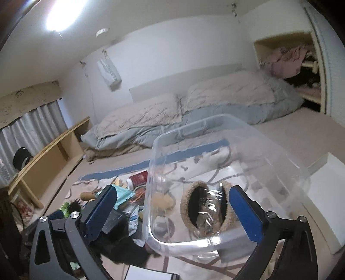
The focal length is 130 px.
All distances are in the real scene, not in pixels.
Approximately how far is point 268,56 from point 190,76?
0.85 meters

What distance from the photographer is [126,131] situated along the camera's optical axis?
2.771 ft

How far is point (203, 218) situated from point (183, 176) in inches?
9.49

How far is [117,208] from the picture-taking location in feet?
1.22

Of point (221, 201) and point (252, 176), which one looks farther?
point (252, 176)

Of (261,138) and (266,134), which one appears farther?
(266,134)

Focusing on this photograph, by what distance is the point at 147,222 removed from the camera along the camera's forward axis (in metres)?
0.17

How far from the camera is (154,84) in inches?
43.55

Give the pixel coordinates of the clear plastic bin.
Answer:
(226, 172)

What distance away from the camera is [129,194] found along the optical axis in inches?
17.07

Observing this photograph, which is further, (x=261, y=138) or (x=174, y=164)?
(x=174, y=164)

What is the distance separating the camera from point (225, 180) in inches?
17.03

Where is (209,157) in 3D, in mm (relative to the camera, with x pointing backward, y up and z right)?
(-549, -37, 154)

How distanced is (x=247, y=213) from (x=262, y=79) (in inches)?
41.70

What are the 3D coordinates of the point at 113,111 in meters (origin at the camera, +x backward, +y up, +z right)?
(-1.006, 0.309, -0.505)

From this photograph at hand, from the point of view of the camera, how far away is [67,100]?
3.559 feet

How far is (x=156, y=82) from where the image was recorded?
1099 mm

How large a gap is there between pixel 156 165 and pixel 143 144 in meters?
0.57
